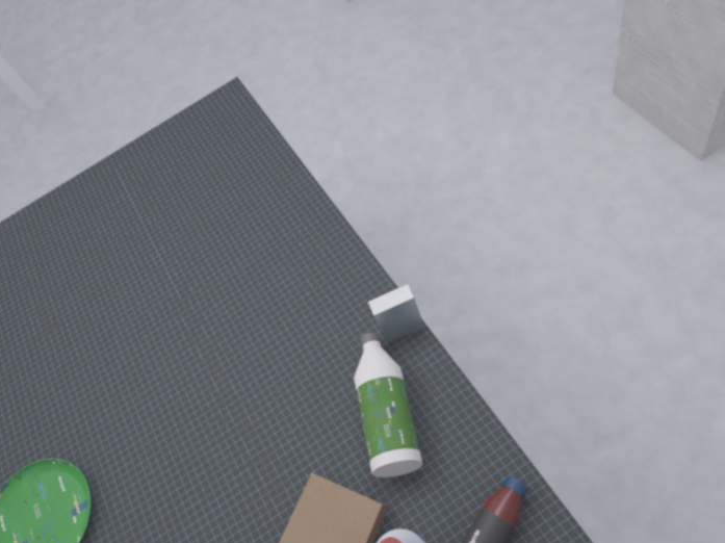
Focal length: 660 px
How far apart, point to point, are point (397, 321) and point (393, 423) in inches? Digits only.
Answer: 6.3
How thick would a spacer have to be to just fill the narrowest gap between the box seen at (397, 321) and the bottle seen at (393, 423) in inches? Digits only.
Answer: 0.2
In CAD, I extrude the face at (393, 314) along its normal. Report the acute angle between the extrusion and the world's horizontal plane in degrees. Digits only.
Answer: 0
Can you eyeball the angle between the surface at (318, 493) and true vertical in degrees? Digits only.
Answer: 90
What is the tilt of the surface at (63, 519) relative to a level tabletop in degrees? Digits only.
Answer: 0
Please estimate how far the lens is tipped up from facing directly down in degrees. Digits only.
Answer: 33
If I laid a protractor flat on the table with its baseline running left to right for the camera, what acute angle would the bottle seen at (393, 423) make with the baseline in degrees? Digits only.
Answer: 80
